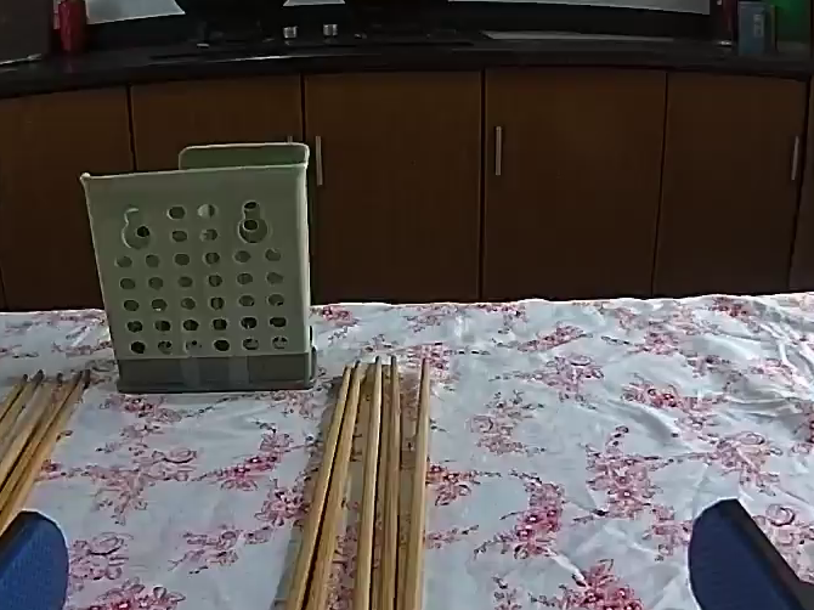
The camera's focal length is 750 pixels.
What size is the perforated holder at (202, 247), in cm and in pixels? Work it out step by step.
Real size ≈ 15.7 cm
Edge pixels: (194, 146), (200, 391)
Apparent size = √((200 - 194)² + (391 - 146)²) = 245 px
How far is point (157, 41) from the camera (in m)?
1.988
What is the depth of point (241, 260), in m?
0.435
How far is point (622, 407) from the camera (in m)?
0.443
